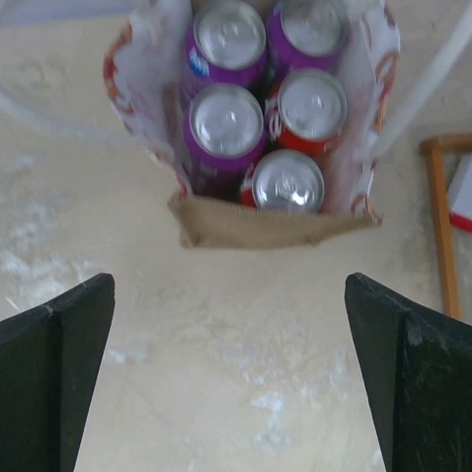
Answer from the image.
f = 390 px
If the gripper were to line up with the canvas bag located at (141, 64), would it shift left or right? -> left
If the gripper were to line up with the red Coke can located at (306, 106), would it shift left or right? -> right
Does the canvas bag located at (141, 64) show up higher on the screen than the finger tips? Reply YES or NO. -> YES
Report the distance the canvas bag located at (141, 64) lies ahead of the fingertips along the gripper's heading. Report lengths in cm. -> about 21.3 centimetres
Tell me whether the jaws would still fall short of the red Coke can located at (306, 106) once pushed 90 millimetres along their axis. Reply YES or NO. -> YES
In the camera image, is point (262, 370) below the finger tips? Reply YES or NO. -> YES
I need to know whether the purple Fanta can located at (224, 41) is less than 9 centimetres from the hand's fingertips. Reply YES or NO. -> NO
